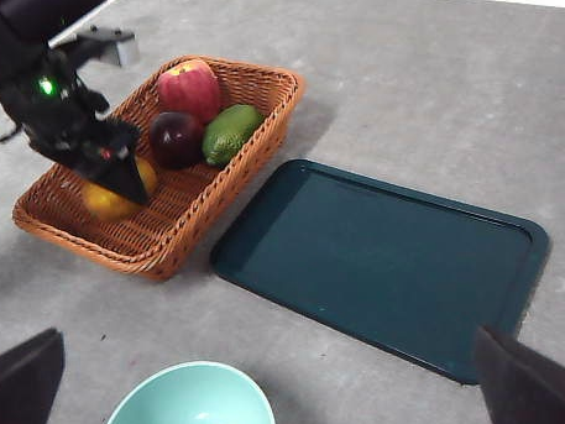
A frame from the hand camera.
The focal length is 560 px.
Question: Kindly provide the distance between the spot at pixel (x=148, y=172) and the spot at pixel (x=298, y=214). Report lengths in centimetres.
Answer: The distance is about 16.7 centimetres.

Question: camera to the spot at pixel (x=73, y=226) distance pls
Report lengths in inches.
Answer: Depth: 22.7 inches.

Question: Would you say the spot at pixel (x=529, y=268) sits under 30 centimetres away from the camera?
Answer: No

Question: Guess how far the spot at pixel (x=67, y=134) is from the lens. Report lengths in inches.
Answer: Depth: 17.7 inches.

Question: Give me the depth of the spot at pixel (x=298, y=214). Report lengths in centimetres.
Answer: 54.3 centimetres or so.

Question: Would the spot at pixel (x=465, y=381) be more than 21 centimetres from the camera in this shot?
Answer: Yes

